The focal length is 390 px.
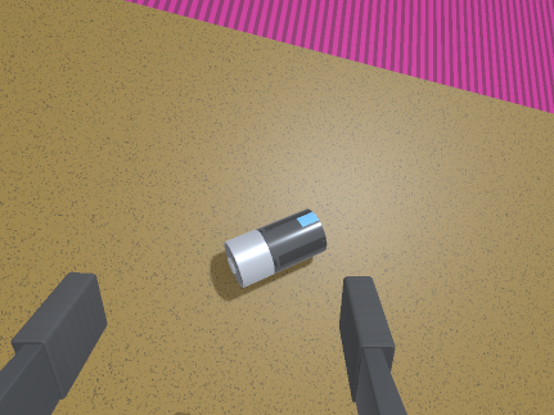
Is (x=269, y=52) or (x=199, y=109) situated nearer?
(x=199, y=109)

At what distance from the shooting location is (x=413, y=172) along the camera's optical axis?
0.847ft

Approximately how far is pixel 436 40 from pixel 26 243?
4.259 ft

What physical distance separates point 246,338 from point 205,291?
33mm

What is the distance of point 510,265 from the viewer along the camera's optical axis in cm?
24.9

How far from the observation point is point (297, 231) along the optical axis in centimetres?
20.2

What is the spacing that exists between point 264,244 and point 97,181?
0.102 m

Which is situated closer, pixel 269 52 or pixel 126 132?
pixel 126 132

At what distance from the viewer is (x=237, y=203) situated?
0.228 m

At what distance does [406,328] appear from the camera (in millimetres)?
223

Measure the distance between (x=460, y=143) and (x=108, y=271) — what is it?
24.4cm

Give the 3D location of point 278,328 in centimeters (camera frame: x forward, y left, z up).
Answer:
(21.0, -0.1, -6.5)

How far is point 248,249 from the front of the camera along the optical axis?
0.195m

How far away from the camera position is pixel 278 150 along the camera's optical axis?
0.803 ft

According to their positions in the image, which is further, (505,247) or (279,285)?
(505,247)

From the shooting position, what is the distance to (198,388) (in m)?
0.194

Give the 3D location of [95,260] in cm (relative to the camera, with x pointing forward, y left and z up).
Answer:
(20.4, 9.5, -2.8)
